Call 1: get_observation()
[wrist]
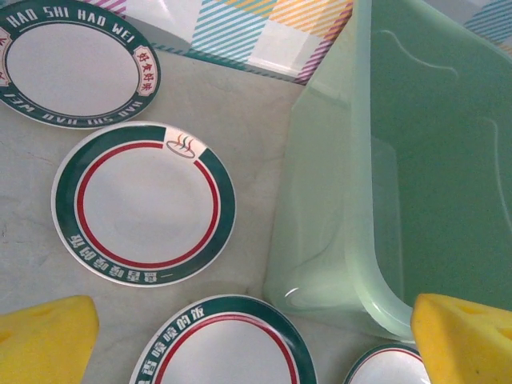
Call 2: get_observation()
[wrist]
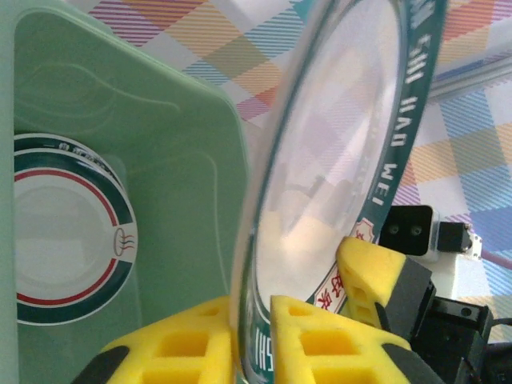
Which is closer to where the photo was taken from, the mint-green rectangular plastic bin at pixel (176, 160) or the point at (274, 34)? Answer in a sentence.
It's the mint-green rectangular plastic bin at pixel (176, 160).

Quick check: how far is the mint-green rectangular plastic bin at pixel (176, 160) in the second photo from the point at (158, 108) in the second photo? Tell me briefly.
Looks like 7.6 centimetres.

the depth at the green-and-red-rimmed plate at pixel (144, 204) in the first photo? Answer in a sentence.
It's 33.2 centimetres away.

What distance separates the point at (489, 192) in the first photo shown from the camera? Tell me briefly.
Roughly 36.3 centimetres from the viewpoint.

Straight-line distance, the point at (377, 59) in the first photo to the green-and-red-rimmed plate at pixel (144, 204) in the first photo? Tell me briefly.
About 33.8 centimetres apart.

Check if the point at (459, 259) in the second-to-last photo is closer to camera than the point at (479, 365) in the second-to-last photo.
no

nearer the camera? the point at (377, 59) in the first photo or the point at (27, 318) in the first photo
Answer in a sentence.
The point at (27, 318) in the first photo is closer to the camera.

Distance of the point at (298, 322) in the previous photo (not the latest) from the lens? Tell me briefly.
Depth: 34.5 centimetres.

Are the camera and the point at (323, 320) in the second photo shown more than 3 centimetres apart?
yes

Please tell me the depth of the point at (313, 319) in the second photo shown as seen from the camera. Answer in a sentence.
That's 7.3 centimetres.

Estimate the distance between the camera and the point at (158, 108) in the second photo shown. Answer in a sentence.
The depth is 33.8 centimetres.

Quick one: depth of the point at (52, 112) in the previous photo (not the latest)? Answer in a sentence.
I'd say 32.5 centimetres.

